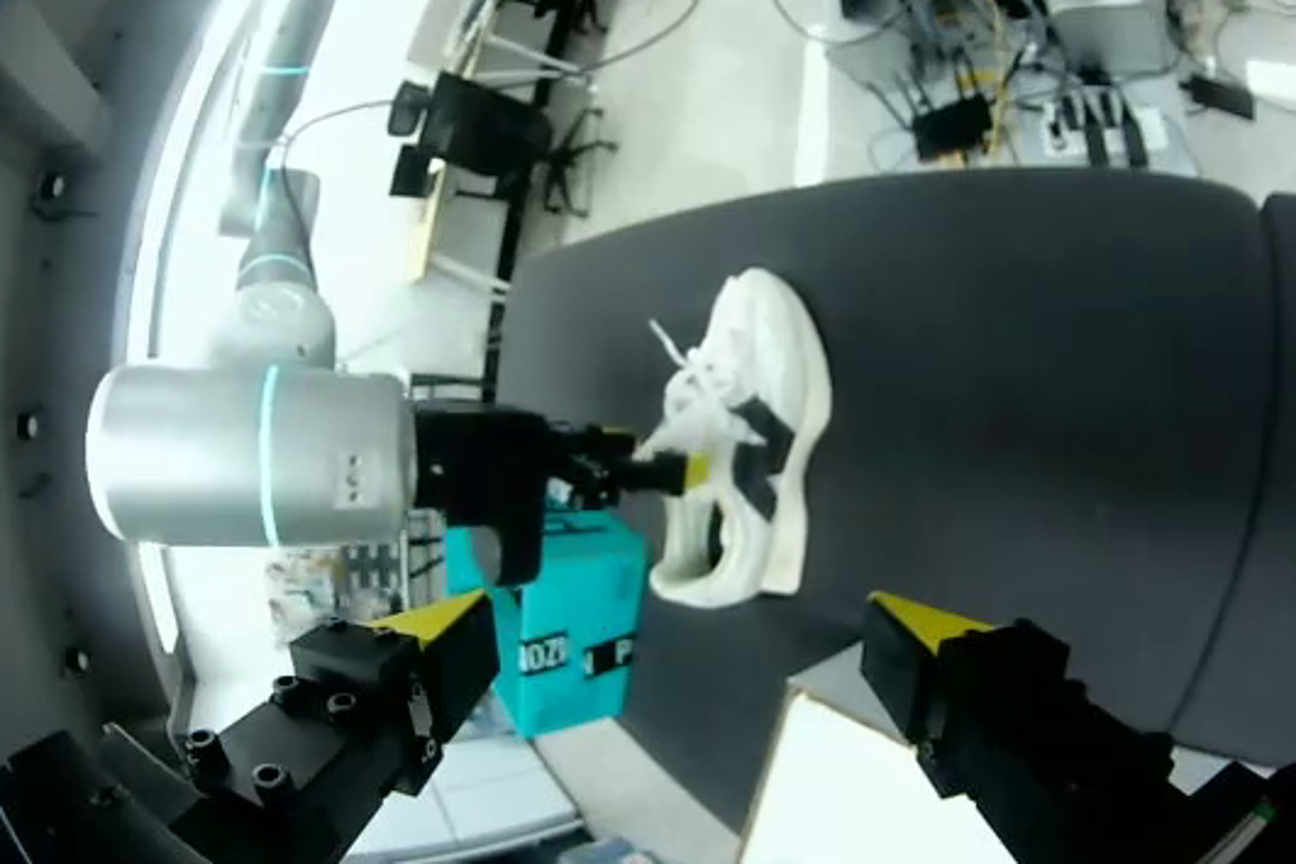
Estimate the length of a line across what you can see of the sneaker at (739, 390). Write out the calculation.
Real size: about 27.7 cm
Opposite edges: (718, 606), (751, 271)
Size in the image = sqrt((751 - 718)^2 + (606 - 271)^2) = 337 px
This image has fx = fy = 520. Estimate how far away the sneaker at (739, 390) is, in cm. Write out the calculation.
Depth = focal length * real size / size in the image = 520 * 27.7 / 337 = 42.7 cm
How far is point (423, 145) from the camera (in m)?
1.82
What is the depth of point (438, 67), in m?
2.62
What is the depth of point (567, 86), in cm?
288.4
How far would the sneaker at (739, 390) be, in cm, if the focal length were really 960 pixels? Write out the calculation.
Depth = focal length * real size / size in the image = 960 * 27.7 / 337 = 78.9 cm
